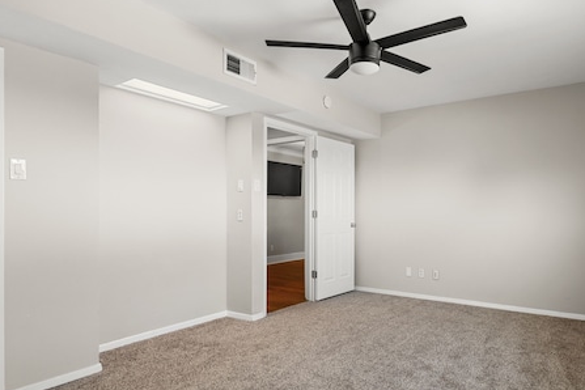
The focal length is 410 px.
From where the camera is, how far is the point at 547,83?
4059 mm

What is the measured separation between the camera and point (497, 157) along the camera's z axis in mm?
4550

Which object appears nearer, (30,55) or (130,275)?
(30,55)

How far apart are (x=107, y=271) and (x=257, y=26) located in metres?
2.31

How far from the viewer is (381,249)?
5.52 meters

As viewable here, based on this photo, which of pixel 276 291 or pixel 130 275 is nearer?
pixel 130 275

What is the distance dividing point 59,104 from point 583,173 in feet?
15.5

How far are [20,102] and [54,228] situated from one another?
31.5 inches

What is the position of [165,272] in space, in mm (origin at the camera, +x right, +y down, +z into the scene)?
(-1170, 735, 3997)

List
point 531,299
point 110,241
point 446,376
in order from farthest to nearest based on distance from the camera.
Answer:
point 531,299
point 110,241
point 446,376

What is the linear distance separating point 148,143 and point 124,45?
127 cm

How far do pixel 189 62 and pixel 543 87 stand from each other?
12.0 ft

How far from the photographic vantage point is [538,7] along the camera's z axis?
2.59m

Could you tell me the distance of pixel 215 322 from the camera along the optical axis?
4248 mm

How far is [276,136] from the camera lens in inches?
282

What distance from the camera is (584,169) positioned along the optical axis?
397 centimetres

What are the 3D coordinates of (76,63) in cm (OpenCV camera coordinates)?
(-144, -89, 297)

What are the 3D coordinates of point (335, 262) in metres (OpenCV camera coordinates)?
(0.59, 0.90, 5.39)

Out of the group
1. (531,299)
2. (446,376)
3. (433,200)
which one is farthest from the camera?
(433,200)

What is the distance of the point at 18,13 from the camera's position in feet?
7.65

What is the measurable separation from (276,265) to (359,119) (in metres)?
4.04

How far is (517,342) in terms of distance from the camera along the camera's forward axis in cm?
333

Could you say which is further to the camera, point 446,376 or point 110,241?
point 110,241
